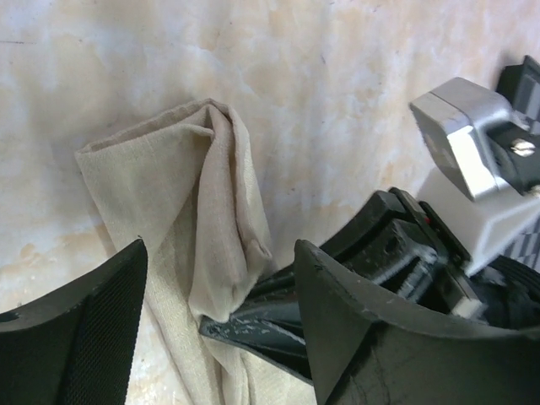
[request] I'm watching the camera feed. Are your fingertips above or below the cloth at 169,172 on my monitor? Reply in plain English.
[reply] The fingertips appear below the cloth at 169,172 in the 2D image.
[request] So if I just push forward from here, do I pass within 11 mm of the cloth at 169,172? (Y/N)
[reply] N.
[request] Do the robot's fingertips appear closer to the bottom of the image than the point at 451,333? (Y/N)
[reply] N.
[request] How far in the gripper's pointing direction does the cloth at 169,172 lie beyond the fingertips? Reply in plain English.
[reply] The cloth at 169,172 lies ahead of the gripper tips, along the gripper axis, by 4.4 cm.
